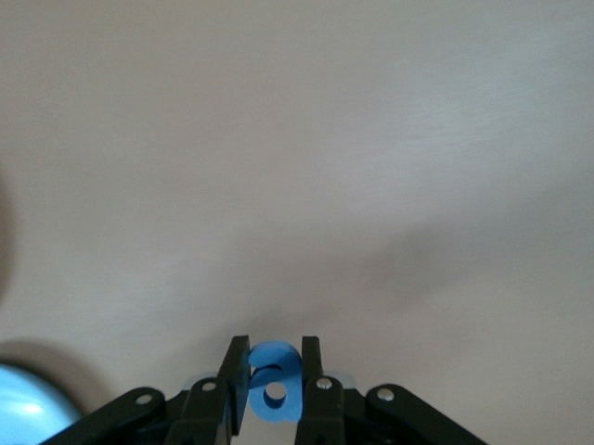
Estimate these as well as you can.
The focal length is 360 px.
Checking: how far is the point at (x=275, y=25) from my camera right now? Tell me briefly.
About 23.8 centimeters.
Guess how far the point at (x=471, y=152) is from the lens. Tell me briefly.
Roughly 22.3 centimeters from the viewpoint.
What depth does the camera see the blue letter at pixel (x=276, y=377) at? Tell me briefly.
Estimated at 14.6 centimeters.
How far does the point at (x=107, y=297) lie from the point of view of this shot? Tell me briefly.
Roughly 27.0 centimeters from the viewpoint.
